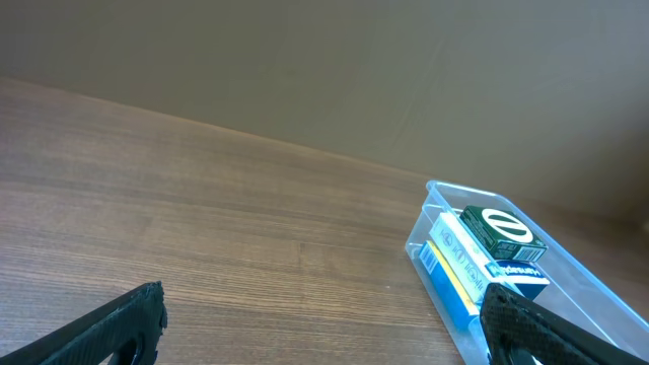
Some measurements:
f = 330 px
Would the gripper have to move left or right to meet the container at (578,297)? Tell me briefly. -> right
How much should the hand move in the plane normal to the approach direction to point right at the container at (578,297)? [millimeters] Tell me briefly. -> The gripper should go 252 mm right and 173 mm down.
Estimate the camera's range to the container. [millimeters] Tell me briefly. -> Roughly 324 mm from the viewpoint.
